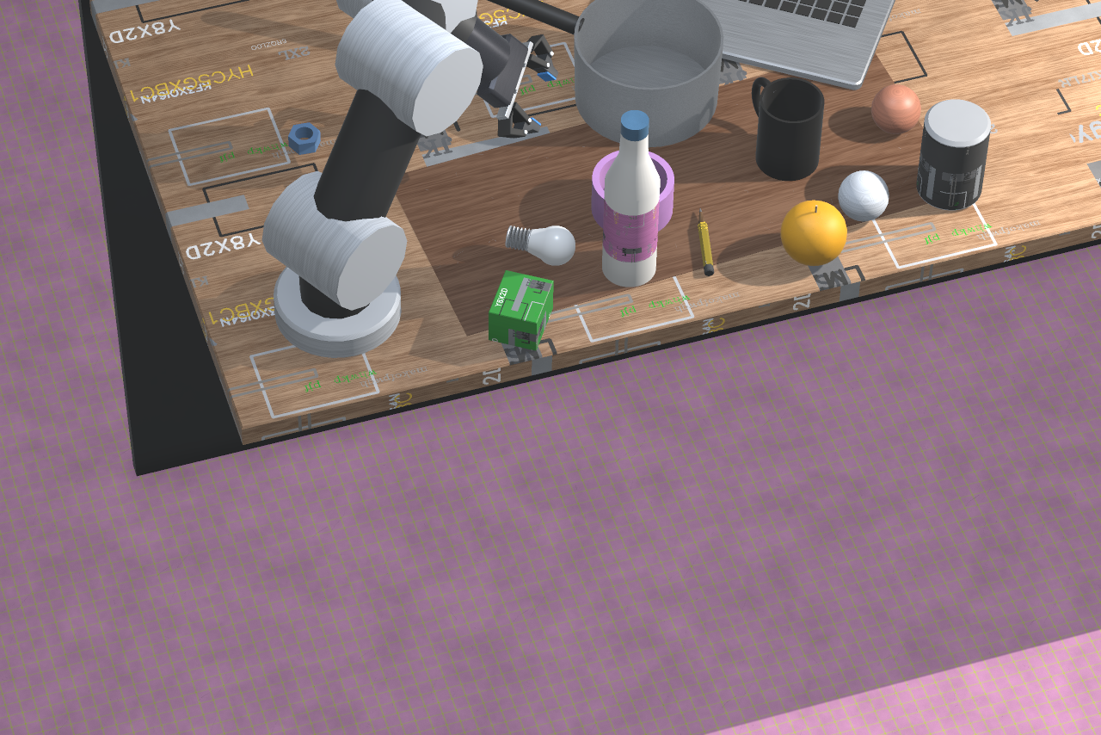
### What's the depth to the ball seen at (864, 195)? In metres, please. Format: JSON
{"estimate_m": 4.1}

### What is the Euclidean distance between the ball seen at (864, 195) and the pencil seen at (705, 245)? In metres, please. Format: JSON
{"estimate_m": 0.2}

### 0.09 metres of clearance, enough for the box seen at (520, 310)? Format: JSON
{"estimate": true}

